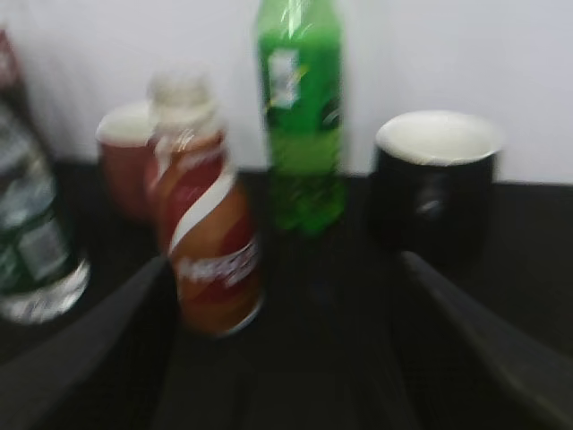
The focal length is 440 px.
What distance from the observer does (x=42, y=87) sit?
55.8cm

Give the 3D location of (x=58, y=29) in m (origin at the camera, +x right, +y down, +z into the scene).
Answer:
(-0.266, -0.196, 0.512)

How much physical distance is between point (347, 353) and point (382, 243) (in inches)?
4.91

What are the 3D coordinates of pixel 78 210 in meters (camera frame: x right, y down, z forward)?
(-0.233, 0.013, 0.491)

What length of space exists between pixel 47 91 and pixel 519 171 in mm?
578

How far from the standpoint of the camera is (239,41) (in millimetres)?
485

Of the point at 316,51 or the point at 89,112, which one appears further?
the point at 89,112

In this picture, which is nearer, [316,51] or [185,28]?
[316,51]

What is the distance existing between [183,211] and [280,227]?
0.18m

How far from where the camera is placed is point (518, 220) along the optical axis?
425 mm

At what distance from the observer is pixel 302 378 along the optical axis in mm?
295

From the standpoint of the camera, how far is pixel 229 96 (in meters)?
0.52

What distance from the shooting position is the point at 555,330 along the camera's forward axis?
31.4cm

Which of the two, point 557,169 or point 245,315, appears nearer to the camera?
point 245,315

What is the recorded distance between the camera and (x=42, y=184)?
317mm

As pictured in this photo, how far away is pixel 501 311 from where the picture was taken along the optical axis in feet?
1.09

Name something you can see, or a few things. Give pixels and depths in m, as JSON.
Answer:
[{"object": "coffee bottle", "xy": [210, 241], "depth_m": 0.278}]

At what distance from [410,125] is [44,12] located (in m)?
0.43
